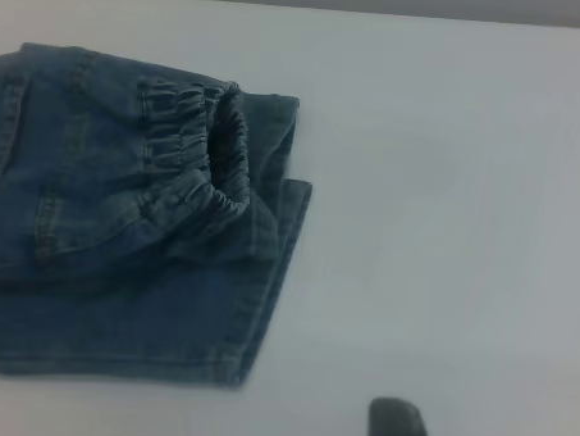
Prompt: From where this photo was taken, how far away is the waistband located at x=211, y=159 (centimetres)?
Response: I'd say 57.2 centimetres.

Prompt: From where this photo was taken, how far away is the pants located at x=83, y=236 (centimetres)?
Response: I'd say 51.3 centimetres.

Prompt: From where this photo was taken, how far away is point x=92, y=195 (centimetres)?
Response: I'd say 53.4 centimetres.

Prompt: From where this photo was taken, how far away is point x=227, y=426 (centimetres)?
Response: I'd say 47.0 centimetres.

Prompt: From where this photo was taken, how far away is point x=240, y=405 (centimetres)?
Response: I'd say 48.0 centimetres.

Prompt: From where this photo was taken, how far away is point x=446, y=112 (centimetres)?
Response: I'd say 66.8 centimetres.

